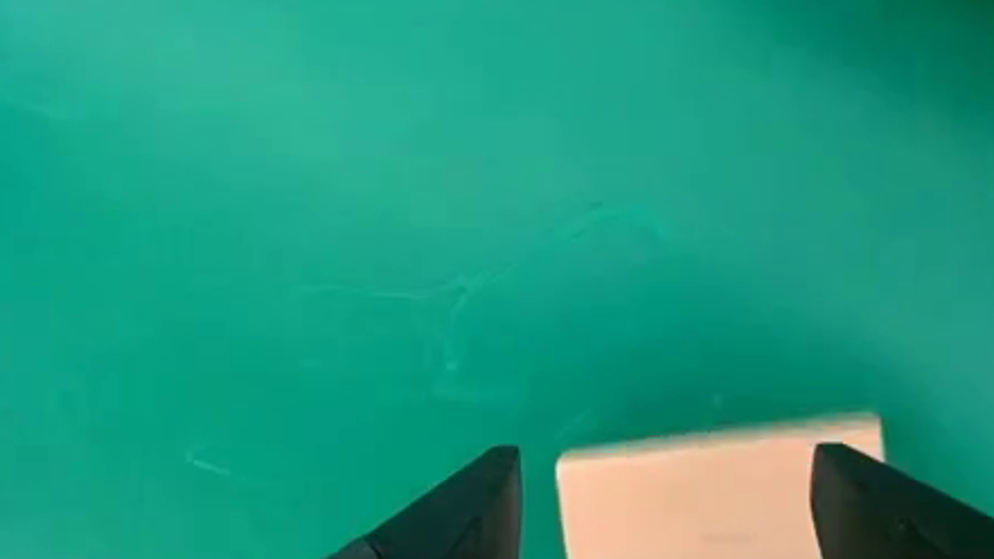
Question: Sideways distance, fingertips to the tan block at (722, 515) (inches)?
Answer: Just about 0.5 in right.

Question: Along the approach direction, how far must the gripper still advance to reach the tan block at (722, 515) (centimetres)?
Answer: Something like 1.9 cm.

